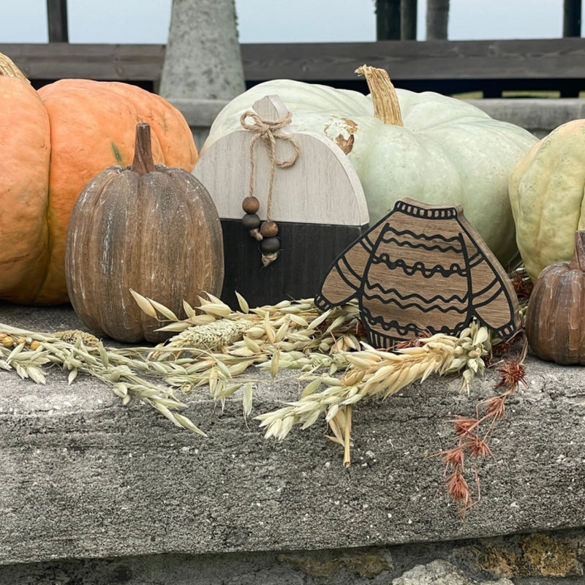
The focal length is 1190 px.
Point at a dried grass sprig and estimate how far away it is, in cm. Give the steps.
Position in the image: (379, 382)
Edge pixels: (260, 425), (488, 336)
Span in pixels = sqrt((488 - 260)**2 + (425 - 336)**2) = 245 px
Actual span ~ 17.5 cm
Distance = focal length * actual span / span in pixels = 1190 * 17.5 / 245 = 85.0 cm
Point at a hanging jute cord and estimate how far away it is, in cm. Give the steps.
Position in the image: (251, 202)
Edge pixels: (263, 263), (268, 120)
Span in pixels = sqrt((268 - 263)**2 + (263 - 120)**2) = 143 px
Actual span ~ 12.5 cm
Distance = focal length * actual span / span in pixels = 1190 * 12.5 / 143 = 104.0 cm
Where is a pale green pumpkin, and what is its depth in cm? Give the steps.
Position in the image: (406, 151)
Edge pixels: (245, 92), (505, 183)
Span in pixels = sqrt((505 - 245)**2 + (183 - 92)**2) = 275 px
Actual span ~ 26.0 cm
Distance = focal length * actual span / span in pixels = 1190 * 26.0 / 275 = 112.5 cm
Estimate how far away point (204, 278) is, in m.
0.958
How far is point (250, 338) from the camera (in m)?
0.922
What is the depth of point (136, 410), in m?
0.869
